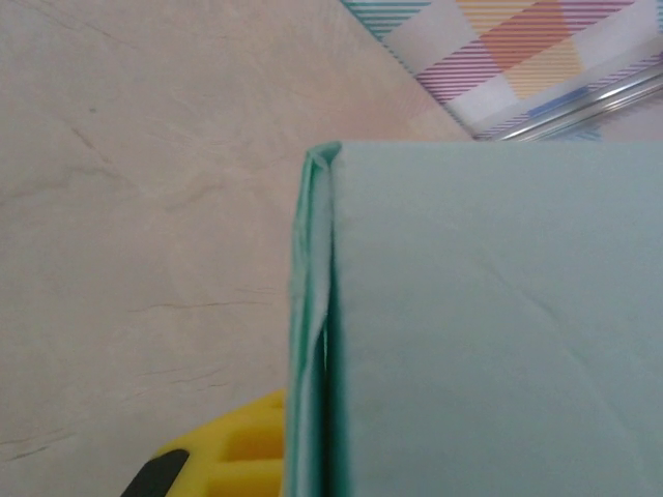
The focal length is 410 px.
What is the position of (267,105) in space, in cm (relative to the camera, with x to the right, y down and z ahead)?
(-3.8, -9.5, 26.5)

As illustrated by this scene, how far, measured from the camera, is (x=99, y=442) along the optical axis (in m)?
0.140

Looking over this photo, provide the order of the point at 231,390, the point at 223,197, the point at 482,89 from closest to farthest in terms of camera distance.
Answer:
the point at 231,390 → the point at 223,197 → the point at 482,89

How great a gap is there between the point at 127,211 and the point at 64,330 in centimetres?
5.4

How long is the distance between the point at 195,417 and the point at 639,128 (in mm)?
734

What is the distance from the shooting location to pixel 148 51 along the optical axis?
20.2 centimetres

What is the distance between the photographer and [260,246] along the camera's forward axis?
0.225 m

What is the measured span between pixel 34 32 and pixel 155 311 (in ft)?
0.399

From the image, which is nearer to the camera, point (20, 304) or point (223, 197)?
point (20, 304)

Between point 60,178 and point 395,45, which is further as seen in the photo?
point 395,45

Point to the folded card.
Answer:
[487,331]

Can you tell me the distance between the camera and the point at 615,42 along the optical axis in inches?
21.22

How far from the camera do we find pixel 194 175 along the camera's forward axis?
203 mm

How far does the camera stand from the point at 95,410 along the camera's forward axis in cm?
14.2

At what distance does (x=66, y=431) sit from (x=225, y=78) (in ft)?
0.644

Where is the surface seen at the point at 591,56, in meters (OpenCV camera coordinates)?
(0.368, -0.268, 0.557)

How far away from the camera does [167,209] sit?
186 millimetres

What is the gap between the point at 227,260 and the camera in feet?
0.673
